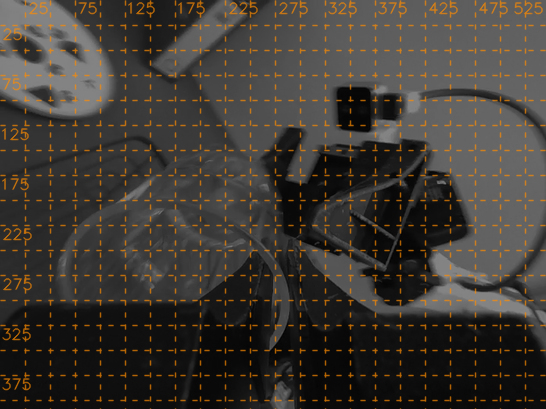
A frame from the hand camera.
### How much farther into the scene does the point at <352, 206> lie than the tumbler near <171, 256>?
2.9 cm

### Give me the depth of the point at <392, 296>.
36.7 cm

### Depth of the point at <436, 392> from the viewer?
2.9 cm

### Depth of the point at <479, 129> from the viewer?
63.1 cm

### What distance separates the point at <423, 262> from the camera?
37.2 cm

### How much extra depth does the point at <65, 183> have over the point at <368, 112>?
10.5 cm

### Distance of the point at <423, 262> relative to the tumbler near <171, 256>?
29.4 cm

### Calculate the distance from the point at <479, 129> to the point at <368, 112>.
45.4 cm

